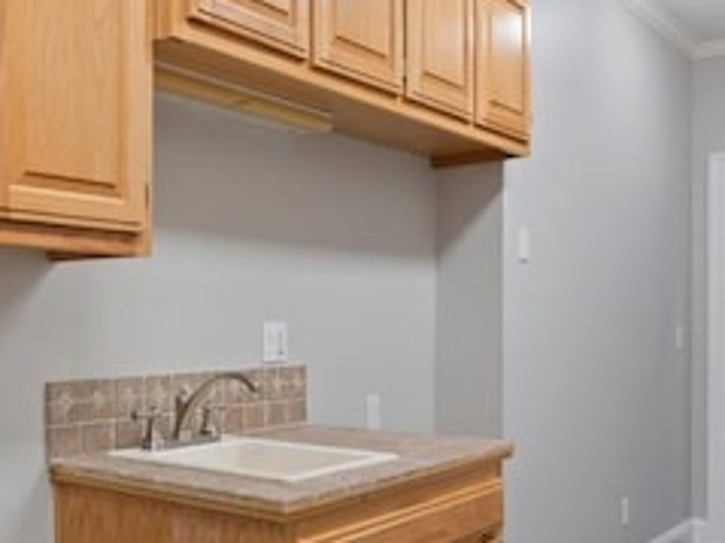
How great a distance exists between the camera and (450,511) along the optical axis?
222 centimetres

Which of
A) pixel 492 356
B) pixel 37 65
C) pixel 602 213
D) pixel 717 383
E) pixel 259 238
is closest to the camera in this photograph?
pixel 37 65

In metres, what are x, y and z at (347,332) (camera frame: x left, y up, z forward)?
(0.07, -0.20, 3.05)

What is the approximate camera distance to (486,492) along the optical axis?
2398 mm

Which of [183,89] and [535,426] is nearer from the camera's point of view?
[183,89]

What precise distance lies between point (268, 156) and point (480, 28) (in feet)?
2.79

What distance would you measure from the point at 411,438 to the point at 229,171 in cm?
90

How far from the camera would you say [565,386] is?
3.95 metres

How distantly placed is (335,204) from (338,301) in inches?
12.5

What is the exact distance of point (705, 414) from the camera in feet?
18.1

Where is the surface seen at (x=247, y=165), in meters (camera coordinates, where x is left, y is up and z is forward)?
(0.34, 0.31, 2.61)

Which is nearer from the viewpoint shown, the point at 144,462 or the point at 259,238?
the point at 144,462

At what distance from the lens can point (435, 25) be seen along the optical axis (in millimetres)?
2811

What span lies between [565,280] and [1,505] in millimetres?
2689

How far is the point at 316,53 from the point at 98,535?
1.26 meters

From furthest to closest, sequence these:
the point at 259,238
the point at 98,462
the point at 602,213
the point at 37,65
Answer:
the point at 602,213, the point at 259,238, the point at 98,462, the point at 37,65

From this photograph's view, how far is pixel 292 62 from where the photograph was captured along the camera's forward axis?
2.18 meters

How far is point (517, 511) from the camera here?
11.6 ft

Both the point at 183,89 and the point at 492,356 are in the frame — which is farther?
the point at 492,356

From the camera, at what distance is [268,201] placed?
2697 millimetres

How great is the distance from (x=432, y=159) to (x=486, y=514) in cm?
152

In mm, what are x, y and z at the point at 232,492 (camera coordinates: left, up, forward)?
(251, -424, 1685)

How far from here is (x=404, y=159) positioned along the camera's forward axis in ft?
11.1
